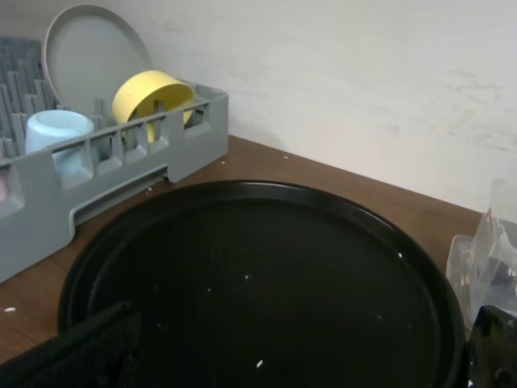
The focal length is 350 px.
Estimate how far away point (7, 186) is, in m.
0.291
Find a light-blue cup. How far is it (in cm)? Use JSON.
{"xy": [55, 125], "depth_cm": 35.0}
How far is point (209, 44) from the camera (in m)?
0.643
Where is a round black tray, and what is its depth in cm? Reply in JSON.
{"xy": [290, 294], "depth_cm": 34.0}
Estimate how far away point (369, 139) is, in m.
0.609
